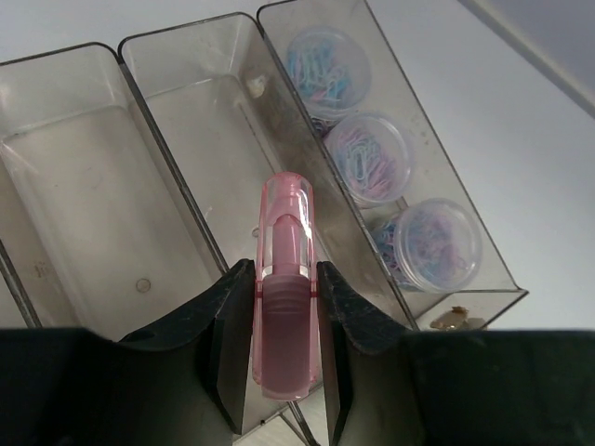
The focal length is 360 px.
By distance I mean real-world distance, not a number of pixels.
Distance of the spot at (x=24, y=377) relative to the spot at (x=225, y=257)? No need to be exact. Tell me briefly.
About 20cm.

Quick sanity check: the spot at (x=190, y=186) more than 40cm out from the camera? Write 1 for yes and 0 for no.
0

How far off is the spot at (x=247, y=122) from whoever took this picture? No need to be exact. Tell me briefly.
Around 26cm.

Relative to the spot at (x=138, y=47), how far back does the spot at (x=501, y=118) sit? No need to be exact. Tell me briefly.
Around 15cm deeper.

